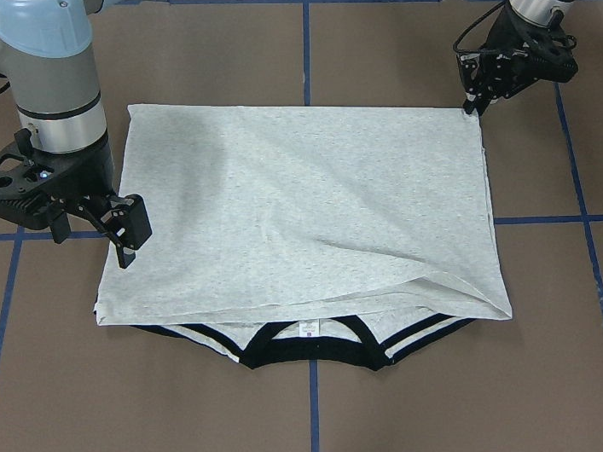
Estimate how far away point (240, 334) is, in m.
0.761
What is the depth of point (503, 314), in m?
0.756
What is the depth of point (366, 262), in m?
0.785
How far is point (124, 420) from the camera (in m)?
0.724
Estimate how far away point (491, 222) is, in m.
0.841
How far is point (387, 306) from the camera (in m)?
0.786
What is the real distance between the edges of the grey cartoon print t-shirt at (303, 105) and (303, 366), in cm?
37.0
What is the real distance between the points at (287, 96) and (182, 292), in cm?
33.1
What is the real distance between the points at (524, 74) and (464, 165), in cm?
15.9
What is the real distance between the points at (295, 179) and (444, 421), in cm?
37.5
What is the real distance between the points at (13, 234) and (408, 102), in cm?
59.9
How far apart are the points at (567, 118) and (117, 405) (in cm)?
75.6
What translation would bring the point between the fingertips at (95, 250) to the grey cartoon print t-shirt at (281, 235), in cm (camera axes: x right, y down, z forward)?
20.8, -0.1, 10.9
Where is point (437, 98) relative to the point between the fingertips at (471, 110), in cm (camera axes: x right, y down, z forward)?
-4.8, -2.0, 2.3
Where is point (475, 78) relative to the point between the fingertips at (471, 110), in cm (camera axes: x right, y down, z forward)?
-0.5, -4.2, -5.6
